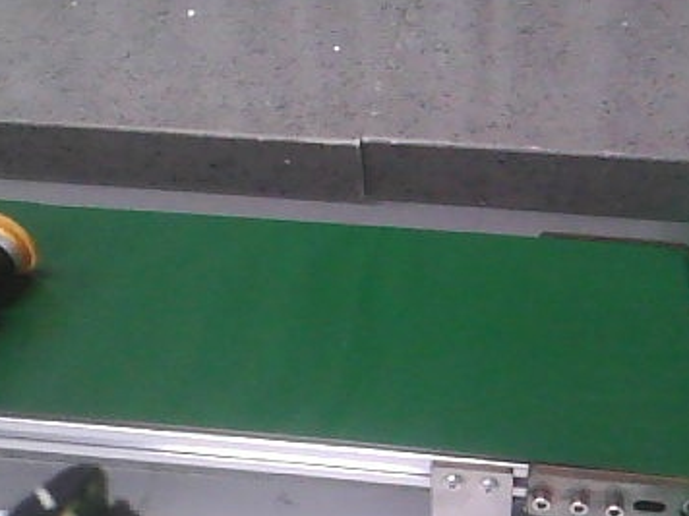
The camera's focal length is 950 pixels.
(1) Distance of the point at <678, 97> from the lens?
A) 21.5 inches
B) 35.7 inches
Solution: A
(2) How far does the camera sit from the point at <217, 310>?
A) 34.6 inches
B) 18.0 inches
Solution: B
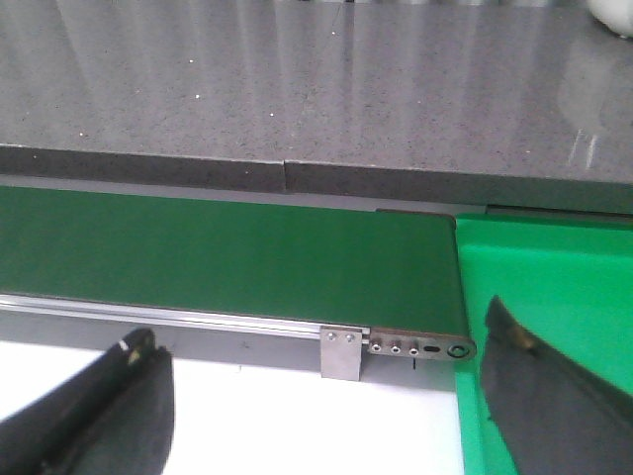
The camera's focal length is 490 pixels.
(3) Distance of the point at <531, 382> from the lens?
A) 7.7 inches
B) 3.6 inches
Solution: B
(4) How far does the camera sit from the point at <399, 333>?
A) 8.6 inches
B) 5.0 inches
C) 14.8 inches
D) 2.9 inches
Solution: C
